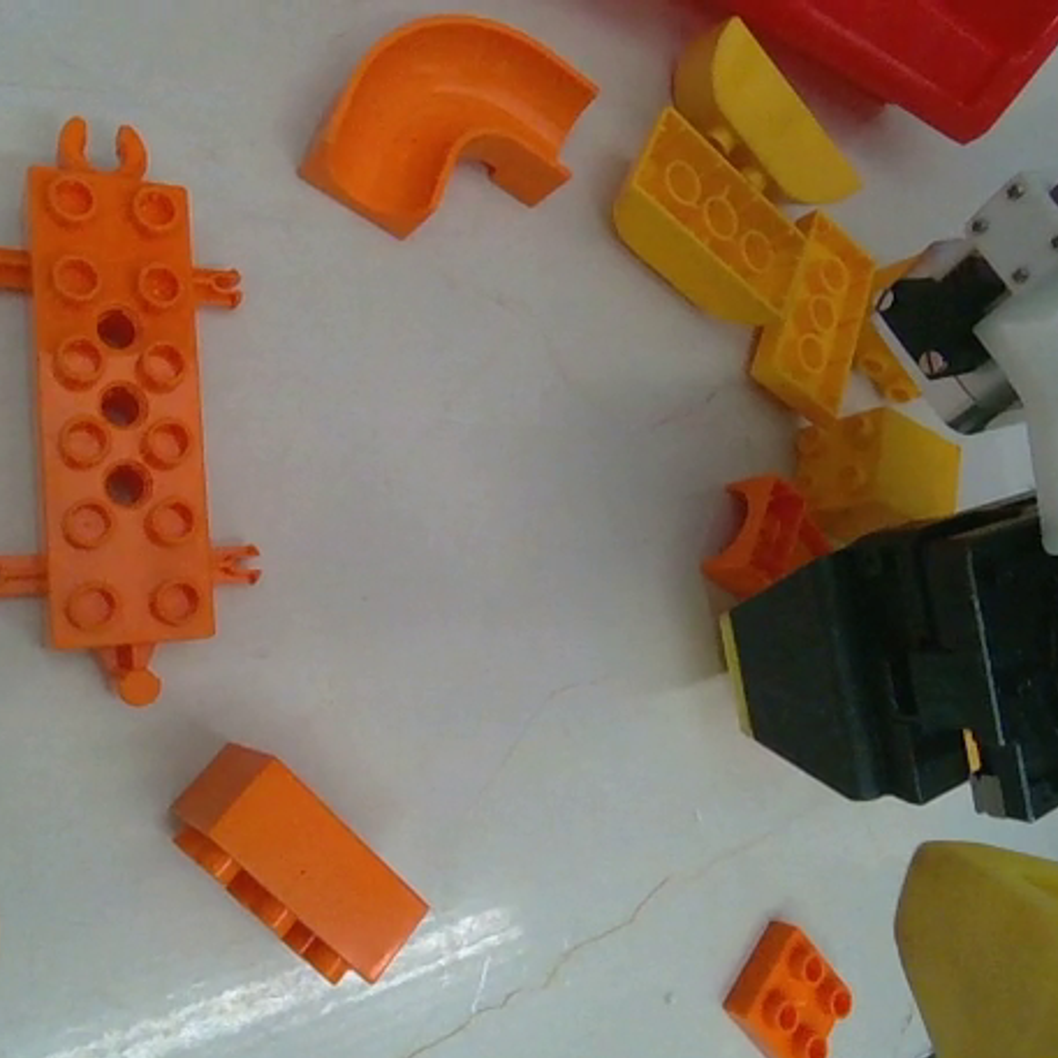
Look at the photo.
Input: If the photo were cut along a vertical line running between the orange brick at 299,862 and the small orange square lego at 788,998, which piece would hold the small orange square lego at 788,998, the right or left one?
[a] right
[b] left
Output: [a] right
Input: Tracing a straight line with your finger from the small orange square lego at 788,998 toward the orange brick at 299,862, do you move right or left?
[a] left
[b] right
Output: [a] left
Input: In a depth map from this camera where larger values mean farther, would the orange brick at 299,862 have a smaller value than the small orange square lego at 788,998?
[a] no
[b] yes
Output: [b] yes
